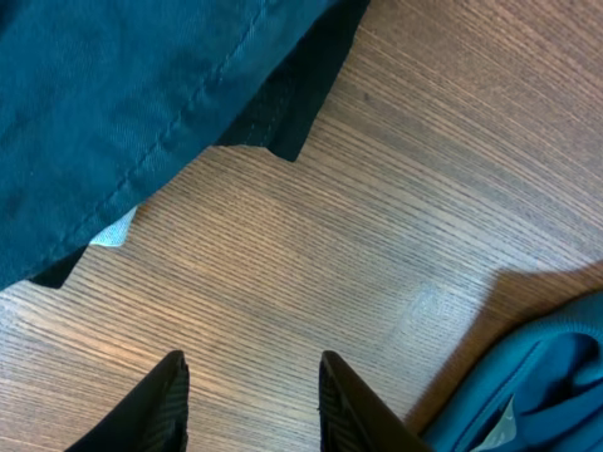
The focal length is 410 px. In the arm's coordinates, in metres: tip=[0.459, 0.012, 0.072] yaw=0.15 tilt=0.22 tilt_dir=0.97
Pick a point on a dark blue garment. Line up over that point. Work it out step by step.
Dark blue garment: at (573, 365)
Spot straight below the gripper: (225, 249)
Offset right in the picture: about 0.181 m
Offset up in the picture: about -0.069 m
Picture right, in the arm's axes = (cos(yaw), sin(yaw)) = (cos(0.15), sin(0.15)) = (0.989, 0.149)
Picture up, in the arm's axes = (-sin(yaw), cos(yaw)) = (-0.149, 0.989)
Move = offset right * picture right + offset up * picture up = 0.181 * (0.989, 0.149) + (-0.069) * (-0.149, 0.989) = (0.189, -0.041) m
New position = tip + move = (0.459, 0.012) + (0.189, -0.041) = (0.648, -0.029) m
Distance to move = sqrt(0.189^2 + (-0.041)^2) = 0.193 m
Lined up before the move (within 0.02 m)? 0.193 >= 0.02, so no
